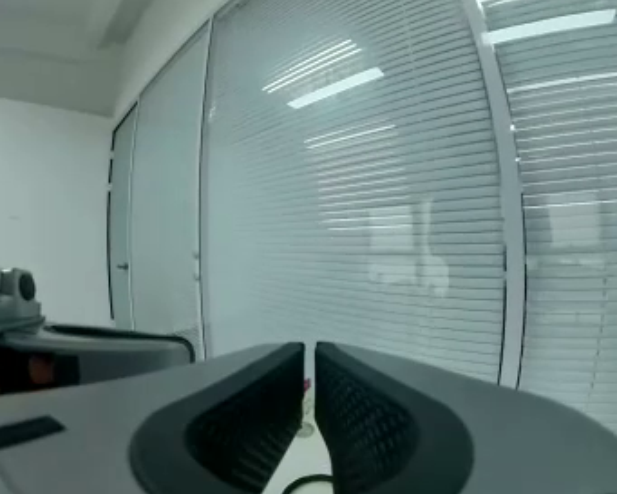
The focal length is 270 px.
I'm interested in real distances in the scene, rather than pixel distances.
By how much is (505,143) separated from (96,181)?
3.319 metres

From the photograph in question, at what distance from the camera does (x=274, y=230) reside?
0.858 m

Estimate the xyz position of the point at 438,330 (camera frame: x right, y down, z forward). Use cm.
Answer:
(27.9, 18.5, 55.1)

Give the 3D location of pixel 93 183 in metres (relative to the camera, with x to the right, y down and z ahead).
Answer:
(-2.260, -0.606, 2.404)

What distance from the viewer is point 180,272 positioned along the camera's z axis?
1264mm

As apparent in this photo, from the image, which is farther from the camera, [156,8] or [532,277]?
[156,8]

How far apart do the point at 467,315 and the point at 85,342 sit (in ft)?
1.962

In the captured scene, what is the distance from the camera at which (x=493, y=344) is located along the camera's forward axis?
47.9 cm

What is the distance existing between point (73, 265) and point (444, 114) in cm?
320.9

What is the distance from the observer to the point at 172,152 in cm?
133.8

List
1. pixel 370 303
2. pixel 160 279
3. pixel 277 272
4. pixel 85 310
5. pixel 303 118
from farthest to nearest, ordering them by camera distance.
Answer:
1. pixel 85 310
2. pixel 160 279
3. pixel 277 272
4. pixel 303 118
5. pixel 370 303

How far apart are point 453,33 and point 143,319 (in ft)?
6.996

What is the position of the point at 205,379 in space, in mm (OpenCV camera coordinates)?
(-29, 38, 73)

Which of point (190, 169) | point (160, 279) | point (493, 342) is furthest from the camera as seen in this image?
point (160, 279)

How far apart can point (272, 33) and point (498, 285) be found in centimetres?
107.2

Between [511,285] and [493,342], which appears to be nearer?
[511,285]

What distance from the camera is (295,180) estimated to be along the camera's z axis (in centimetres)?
78.9

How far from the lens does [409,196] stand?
576 mm

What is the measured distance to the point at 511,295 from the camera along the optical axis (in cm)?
42.3

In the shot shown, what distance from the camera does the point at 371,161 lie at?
629 mm

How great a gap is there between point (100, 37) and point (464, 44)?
3.765 m

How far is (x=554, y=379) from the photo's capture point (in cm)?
39.5

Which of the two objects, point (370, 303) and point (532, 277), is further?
point (370, 303)
